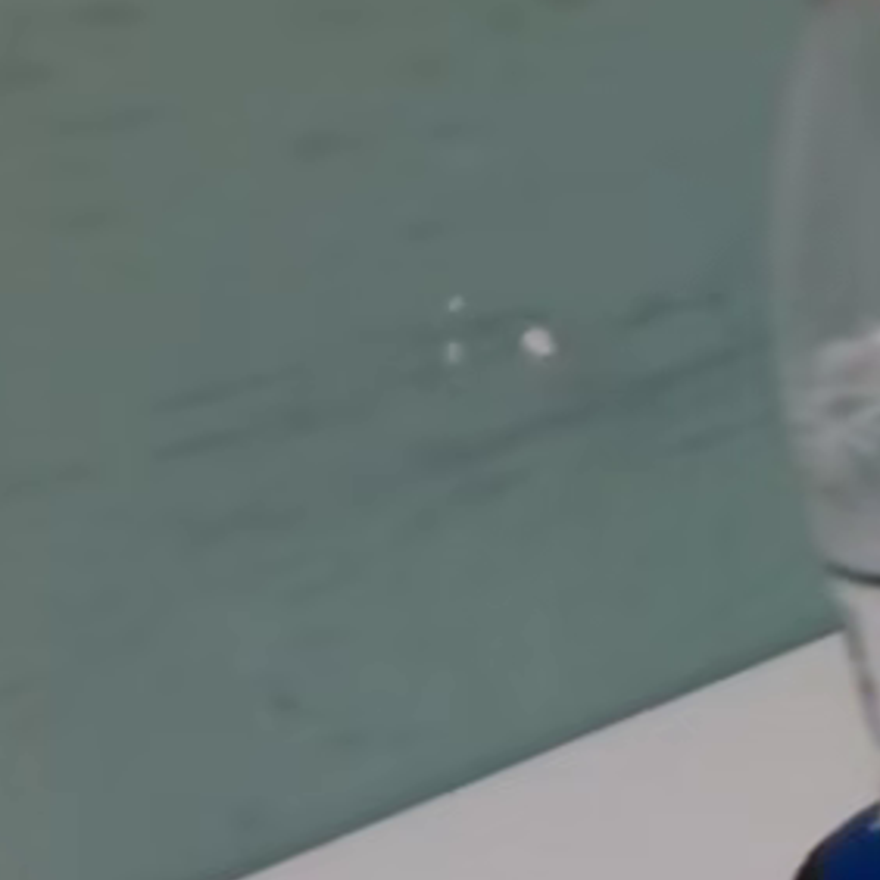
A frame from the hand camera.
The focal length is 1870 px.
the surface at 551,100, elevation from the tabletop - 18.8 cm
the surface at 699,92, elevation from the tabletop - 17.9 cm
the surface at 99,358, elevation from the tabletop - 15.7 cm
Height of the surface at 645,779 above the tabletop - 0.0 cm
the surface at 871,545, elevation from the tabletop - 13.1 cm
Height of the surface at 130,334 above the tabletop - 16.0 cm
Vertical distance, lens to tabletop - 20.7 cm
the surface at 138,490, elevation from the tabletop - 11.9 cm
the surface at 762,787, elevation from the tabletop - 0.0 cm
